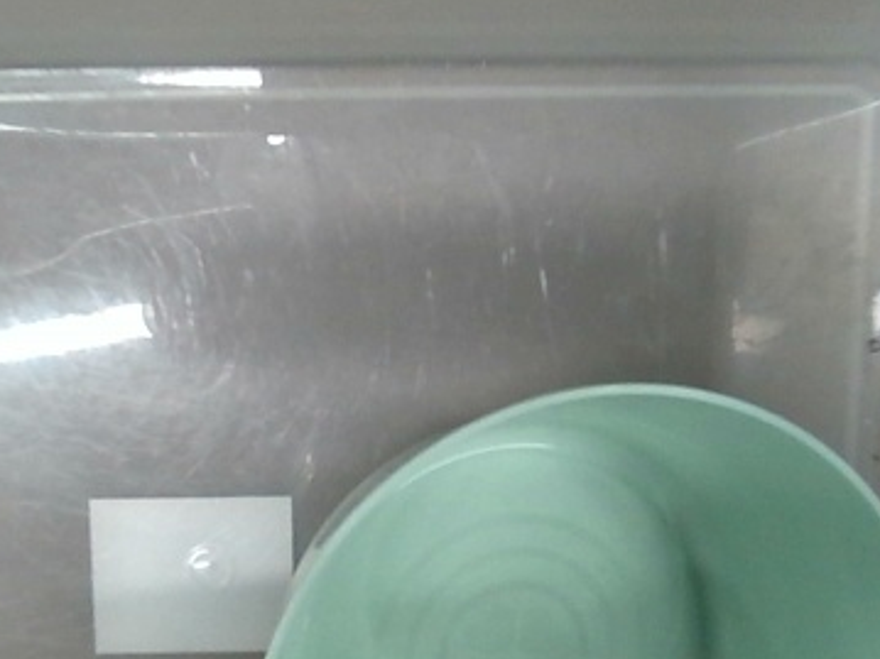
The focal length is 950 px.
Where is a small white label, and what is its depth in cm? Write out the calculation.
Location: (192, 574)
Opposite edges: (191, 498), (191, 652)
Apparent size = 652 − 498 = 154 px
Actual size ≈ 3.5 cm
Depth = focal length × actual size / apparent size = 950 × 3.5 / 154 = 21.6 cm
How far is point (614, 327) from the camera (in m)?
0.206
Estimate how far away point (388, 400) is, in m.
0.207
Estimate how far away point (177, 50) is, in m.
0.191
